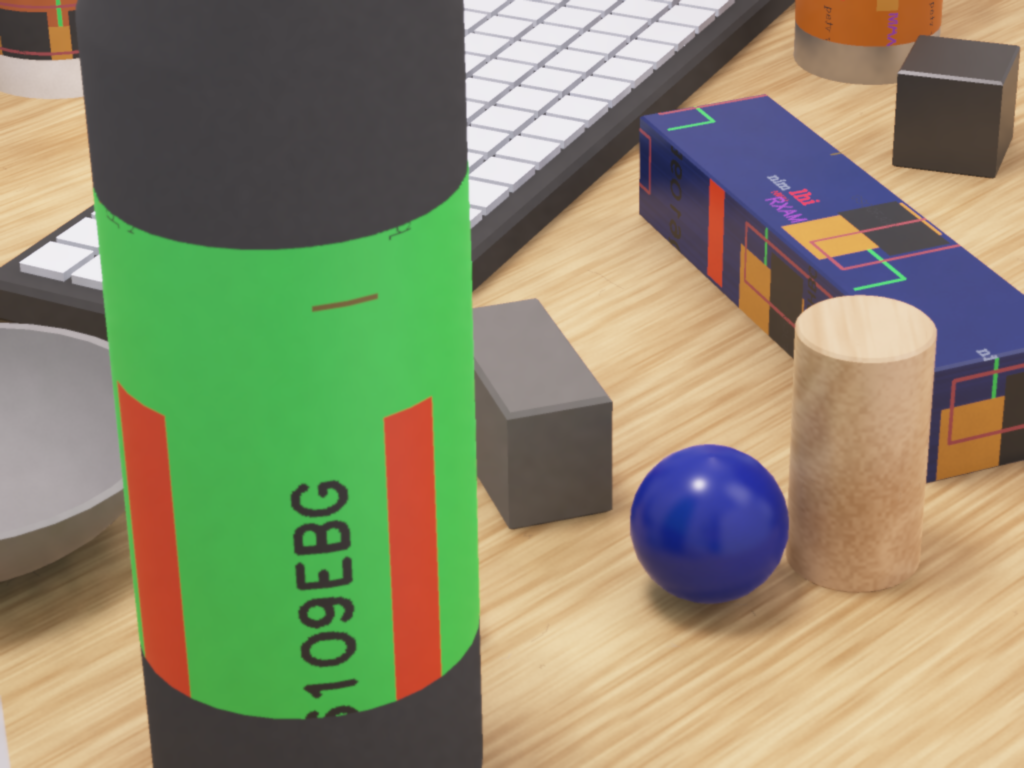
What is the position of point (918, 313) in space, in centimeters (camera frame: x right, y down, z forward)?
(10.1, -1.7, 64.2)

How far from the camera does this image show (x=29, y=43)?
3.063ft

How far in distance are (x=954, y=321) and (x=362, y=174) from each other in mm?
263

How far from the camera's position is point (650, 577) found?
64.5cm

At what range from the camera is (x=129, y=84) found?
0.485 meters

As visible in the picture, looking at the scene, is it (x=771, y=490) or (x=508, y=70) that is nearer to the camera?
(x=771, y=490)

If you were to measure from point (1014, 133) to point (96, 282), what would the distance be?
1.085 ft

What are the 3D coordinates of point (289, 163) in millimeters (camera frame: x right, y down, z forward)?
(-42, -41, 483)

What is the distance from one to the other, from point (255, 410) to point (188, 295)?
0.027 meters

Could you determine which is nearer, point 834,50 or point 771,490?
point 771,490

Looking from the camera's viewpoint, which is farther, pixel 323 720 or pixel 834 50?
pixel 834 50

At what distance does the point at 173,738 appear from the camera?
1.852ft

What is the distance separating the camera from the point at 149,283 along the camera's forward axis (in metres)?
0.505

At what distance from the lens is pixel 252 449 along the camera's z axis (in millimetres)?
514

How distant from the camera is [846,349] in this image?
0.626 m

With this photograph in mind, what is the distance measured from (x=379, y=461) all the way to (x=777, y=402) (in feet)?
0.796

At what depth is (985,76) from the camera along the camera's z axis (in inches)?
33.76

